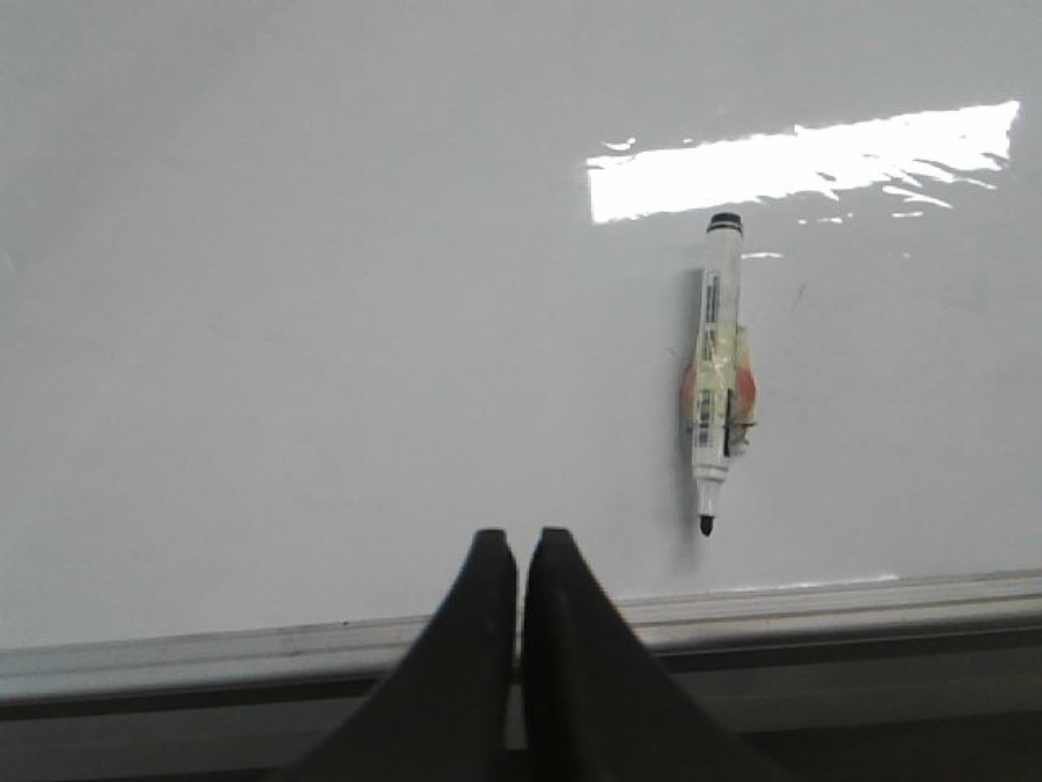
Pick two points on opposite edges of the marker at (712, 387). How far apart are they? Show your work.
Physical size ~ 13.5 cm
Edges: (706, 535), (721, 214)
Size in the image = sqrt((721 - 706)**2 + (535 - 214)**2) = 321 px
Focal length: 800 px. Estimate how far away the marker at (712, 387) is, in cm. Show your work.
Depth = focal length * physical size / size in the image = 800 * 13.5 / 321 = 33.6 cm
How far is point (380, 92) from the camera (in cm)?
40.6
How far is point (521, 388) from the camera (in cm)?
35.2
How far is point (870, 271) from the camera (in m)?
0.363
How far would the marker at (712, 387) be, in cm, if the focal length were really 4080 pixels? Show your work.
Depth = focal length * physical size / size in the image = 4080 * 13.5 / 321 = 171.6 cm
